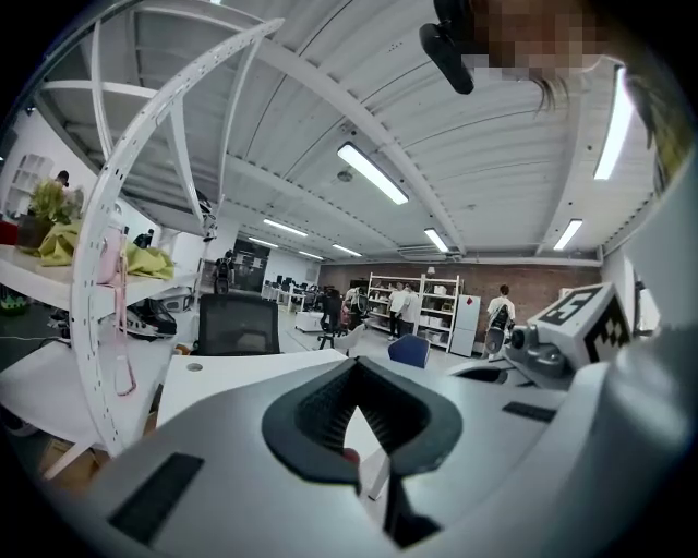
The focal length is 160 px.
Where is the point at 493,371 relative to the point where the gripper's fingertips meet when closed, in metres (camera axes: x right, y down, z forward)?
(0.120, 0.031, 0.000)

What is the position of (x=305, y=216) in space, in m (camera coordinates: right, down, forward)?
(-1.162, -1.567, 3.979)

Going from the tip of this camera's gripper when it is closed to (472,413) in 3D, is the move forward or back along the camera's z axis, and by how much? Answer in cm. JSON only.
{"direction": "back", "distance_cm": 6.7}

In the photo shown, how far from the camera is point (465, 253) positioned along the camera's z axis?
392.5cm

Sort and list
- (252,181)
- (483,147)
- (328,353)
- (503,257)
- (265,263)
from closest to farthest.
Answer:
1. (328,353)
2. (483,147)
3. (252,181)
4. (503,257)
5. (265,263)

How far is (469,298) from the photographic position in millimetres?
3484

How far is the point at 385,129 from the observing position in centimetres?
142.7

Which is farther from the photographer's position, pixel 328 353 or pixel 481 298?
pixel 481 298

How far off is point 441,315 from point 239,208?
613.5cm

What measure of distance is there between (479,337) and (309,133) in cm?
519.4

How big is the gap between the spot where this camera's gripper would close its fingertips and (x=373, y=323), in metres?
5.27

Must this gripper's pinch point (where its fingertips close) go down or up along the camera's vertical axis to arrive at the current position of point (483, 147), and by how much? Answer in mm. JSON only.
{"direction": "up", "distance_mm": 1536}

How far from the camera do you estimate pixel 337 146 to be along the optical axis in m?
1.82

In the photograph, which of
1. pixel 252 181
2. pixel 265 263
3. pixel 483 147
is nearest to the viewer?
pixel 483 147

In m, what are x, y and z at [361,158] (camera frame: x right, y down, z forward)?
(0.105, -1.276, 1.540)

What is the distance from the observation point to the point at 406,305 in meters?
3.75

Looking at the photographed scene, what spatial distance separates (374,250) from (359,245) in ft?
1.72

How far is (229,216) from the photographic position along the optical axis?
4.21m

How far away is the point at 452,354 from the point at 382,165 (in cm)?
418.6

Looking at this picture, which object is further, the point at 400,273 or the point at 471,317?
the point at 400,273

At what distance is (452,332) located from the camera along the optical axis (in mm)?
3590

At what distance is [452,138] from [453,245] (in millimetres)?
3013

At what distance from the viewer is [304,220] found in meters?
4.25

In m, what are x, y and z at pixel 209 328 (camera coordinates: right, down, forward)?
(-0.772, 0.278, 0.718)

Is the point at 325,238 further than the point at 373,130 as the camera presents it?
Yes

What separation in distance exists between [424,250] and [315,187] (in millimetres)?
3245

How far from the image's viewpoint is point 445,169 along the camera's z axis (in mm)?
1793
